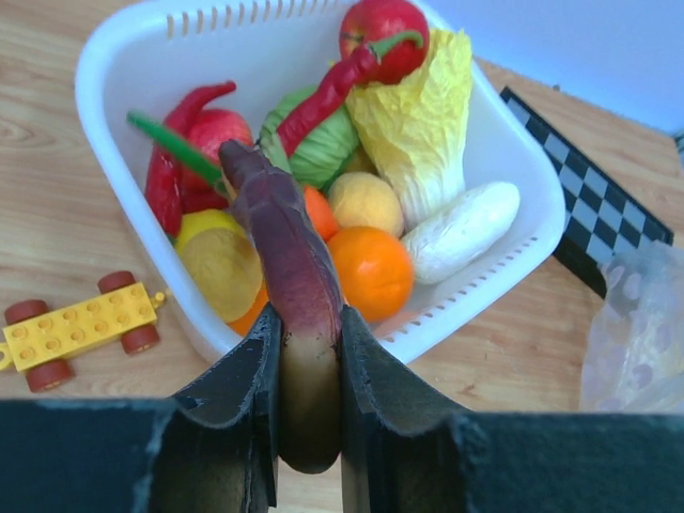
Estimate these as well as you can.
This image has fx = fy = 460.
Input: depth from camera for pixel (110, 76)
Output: Somewhere near 28.0 centimetres.
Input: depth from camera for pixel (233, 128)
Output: Somewhere near 37.4 centimetres.
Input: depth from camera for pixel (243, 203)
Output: Somewhere near 14.6 centimetres.
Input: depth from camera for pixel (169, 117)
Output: Somewhere near 34.2 centimetres.
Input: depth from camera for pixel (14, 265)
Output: Somewhere near 34.0 centimetres.
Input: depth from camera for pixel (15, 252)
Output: Somewhere near 34.4 centimetres.
